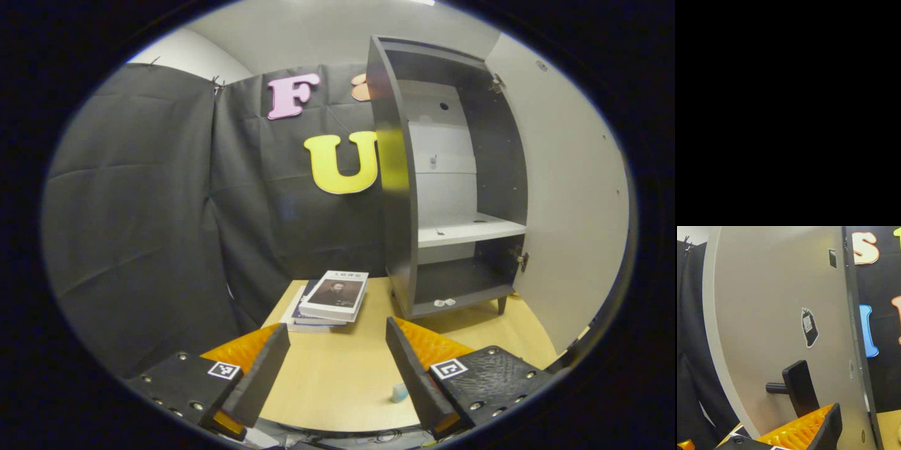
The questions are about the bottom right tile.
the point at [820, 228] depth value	10.7in
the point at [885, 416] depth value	30.8in
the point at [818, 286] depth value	10.4in
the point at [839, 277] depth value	13.8in
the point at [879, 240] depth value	32.1in
